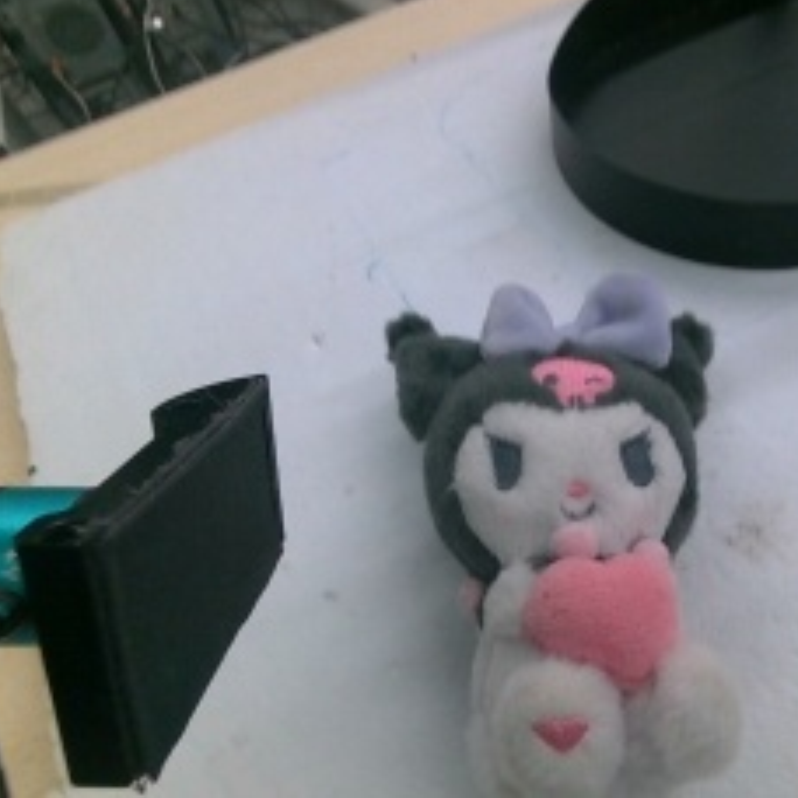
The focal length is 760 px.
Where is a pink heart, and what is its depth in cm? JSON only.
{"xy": [603, 603], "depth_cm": 13.8}
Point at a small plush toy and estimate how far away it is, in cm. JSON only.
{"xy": [554, 411], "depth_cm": 16.4}
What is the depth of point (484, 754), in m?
0.138
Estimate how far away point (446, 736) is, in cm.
17.9
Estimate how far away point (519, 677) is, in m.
0.134
